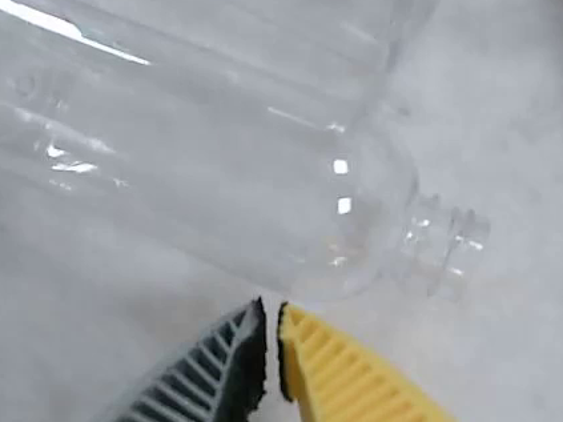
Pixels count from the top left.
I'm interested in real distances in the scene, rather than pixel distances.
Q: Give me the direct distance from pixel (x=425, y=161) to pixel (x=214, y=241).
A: 2.1 inches
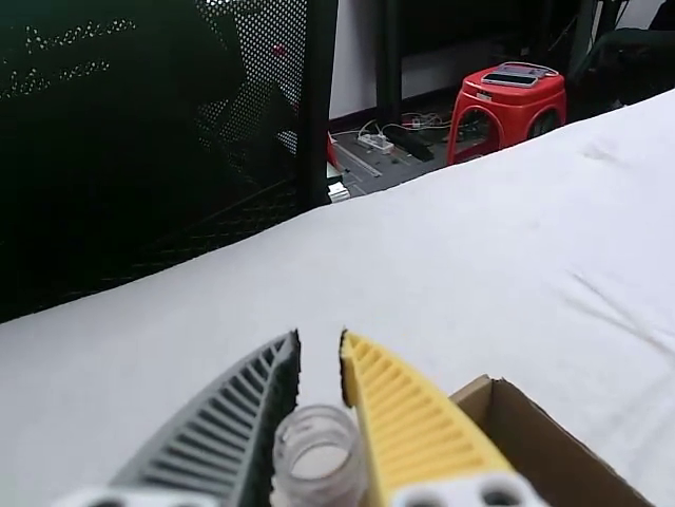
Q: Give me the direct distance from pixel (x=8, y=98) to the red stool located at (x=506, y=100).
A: 46.4 inches
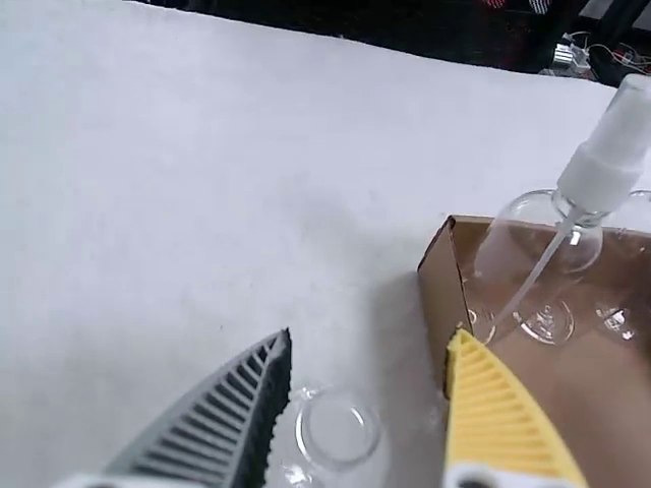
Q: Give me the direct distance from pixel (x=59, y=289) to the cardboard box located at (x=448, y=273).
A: 7.2 inches
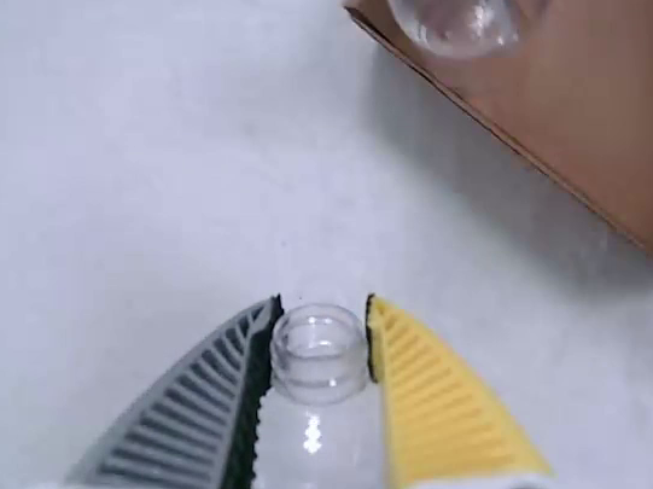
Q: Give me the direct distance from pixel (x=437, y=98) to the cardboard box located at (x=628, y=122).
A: 2.7 inches
